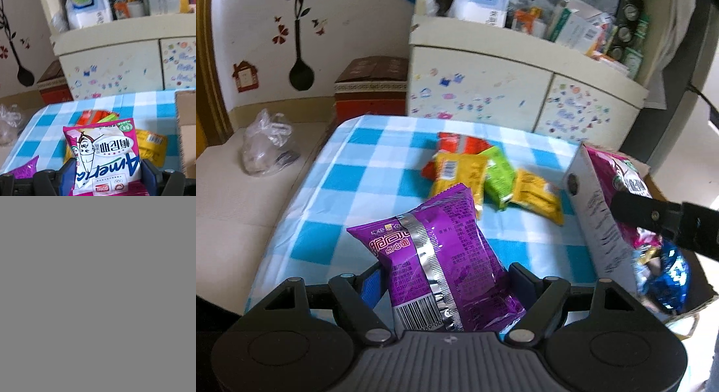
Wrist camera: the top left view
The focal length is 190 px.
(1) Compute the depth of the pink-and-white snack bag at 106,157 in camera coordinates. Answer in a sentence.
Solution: The pink-and-white snack bag at 106,157 has a depth from the camera of 130 mm.
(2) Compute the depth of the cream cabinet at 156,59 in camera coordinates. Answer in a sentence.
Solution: The cream cabinet at 156,59 has a depth from the camera of 453 mm.
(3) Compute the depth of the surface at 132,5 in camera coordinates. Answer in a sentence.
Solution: The surface at 132,5 has a depth from the camera of 418 mm.
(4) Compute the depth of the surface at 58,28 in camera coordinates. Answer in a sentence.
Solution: The surface at 58,28 has a depth from the camera of 472 mm.
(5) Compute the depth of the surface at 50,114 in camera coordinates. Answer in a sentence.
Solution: The surface at 50,114 has a depth from the camera of 541 mm.
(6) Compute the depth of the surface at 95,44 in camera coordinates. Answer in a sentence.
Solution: The surface at 95,44 has a depth from the camera of 462 mm.
